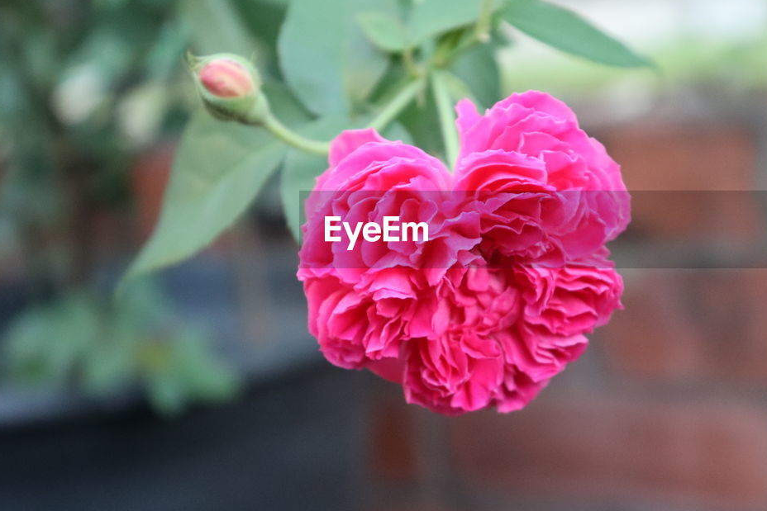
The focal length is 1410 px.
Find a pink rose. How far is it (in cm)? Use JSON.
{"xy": [469, 257], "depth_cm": 32.3}
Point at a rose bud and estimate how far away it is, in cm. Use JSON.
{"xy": [228, 87], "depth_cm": 34.2}
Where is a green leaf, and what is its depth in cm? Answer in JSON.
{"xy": [207, 188], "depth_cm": 38.0}
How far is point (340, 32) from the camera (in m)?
0.38
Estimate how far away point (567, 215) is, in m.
0.33
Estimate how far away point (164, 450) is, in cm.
56.6
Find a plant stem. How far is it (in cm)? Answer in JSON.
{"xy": [445, 117], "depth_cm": 35.5}
